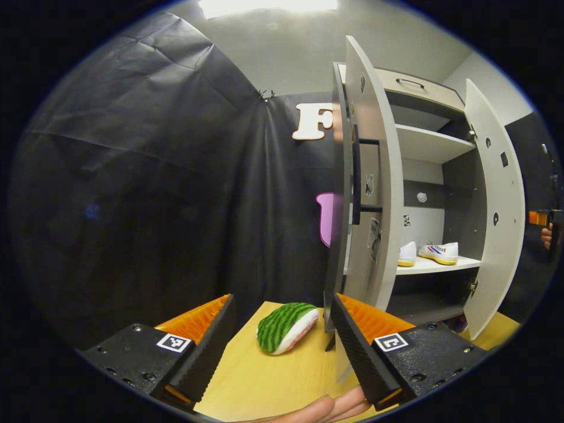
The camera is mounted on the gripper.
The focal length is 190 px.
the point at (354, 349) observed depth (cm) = 7
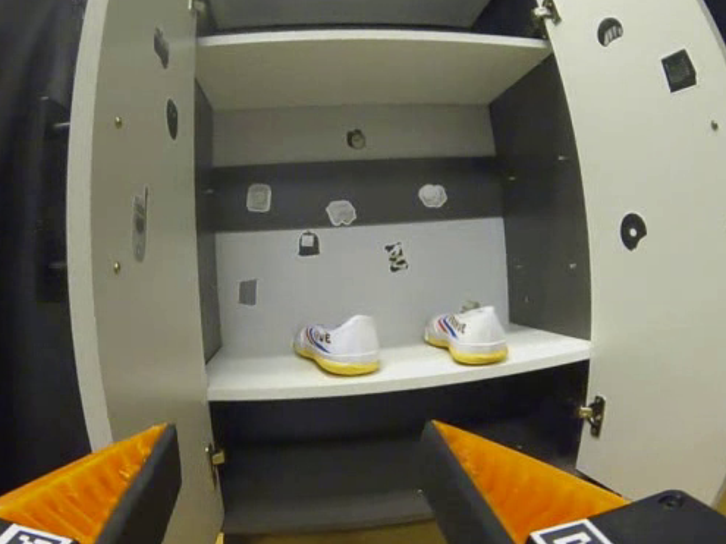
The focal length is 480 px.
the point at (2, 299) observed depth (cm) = 67
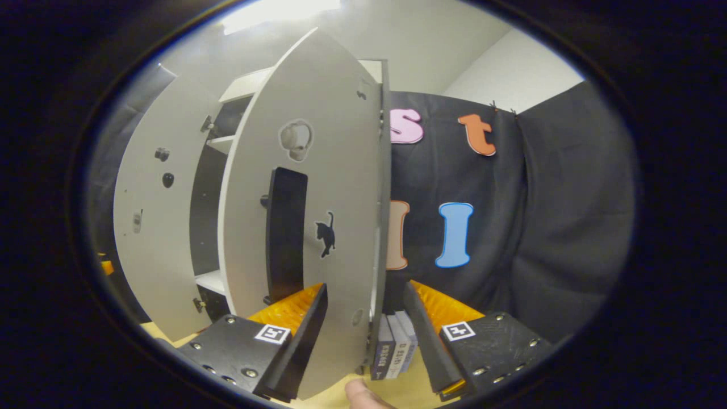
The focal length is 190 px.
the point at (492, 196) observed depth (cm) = 67
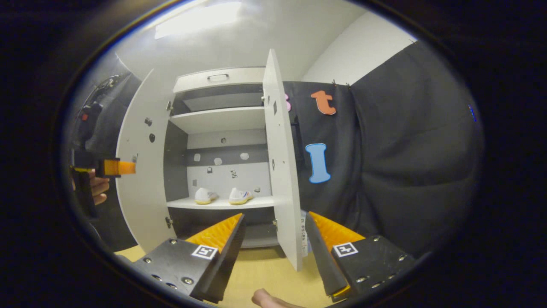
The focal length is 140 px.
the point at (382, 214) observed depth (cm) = 69
